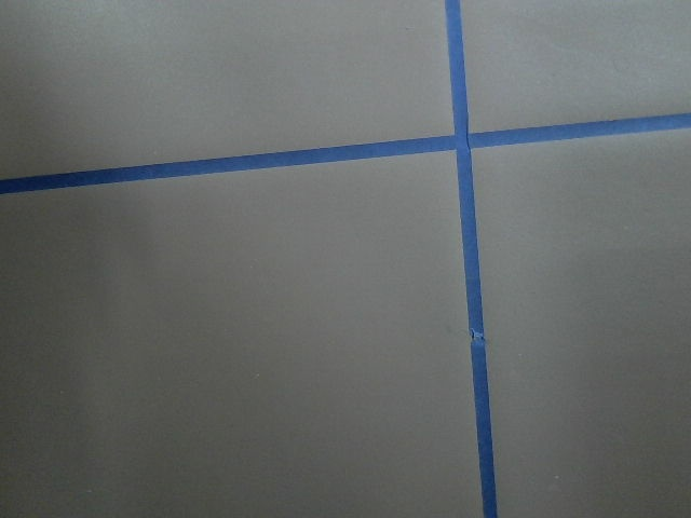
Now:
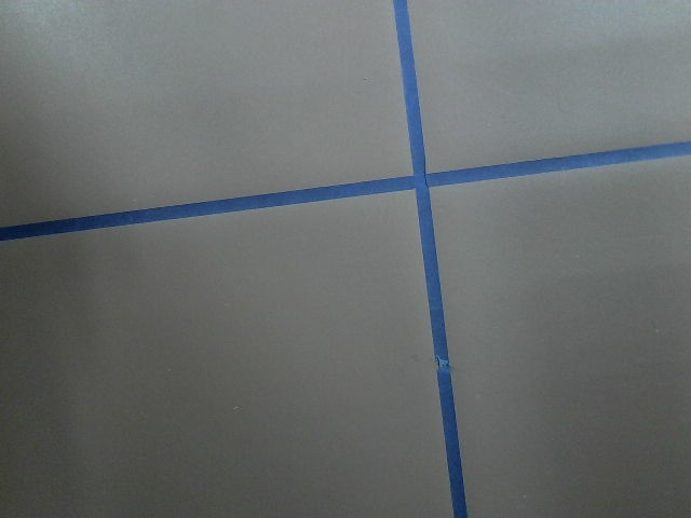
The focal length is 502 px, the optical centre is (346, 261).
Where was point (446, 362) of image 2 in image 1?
[481, 335]
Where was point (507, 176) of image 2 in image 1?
[556, 139]
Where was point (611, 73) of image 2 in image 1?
[673, 31]
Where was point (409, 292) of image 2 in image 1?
[445, 261]
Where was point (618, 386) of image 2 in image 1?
[660, 366]
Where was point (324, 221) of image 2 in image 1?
[357, 182]
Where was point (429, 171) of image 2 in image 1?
[471, 130]
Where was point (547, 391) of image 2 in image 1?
[586, 368]
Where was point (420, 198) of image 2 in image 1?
[461, 159]
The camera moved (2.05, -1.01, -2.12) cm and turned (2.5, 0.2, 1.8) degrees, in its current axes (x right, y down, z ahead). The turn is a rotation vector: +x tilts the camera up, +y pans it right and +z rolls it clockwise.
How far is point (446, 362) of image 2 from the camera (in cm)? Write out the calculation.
Same point in image 1: (481, 335)
Lens distortion: small
Corrected for the turn = (481, 335) rotated by (-2.5, -0.2, -1.8) degrees = (483, 353)
Parallax in x = 483 − 446 = 37 px
Pixels from centre = 483 − 346 = 137 px
Depth = (focal length × move right − pixels from centre × move ahead) / parallax = (502 × 2.05 − 137 × (-2.12)) / 37 = (1029.1 − (-290.44)) / 37 = 1319.54 / 37 = 35.7 cm
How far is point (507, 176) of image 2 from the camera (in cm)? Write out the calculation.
Same point in image 1: (556, 139)
Lens distortion: small
Corrected for the turn = (556, 139) rotated by (-2.5, -0.2, -1.8) degrees = (548, 156)
Parallax in x = 548 − 507 = 41 px
Pixels from centre = 548 − 346 = 202 px
Depth = (focal length × move right − pixels from centre × move ahead) / parallax = (502 × 2.05 − 202 × (-2.12)) / 41 = (1029.1 − (-428.24)) / 41 = 1457.34 / 41 = 35.5 cm
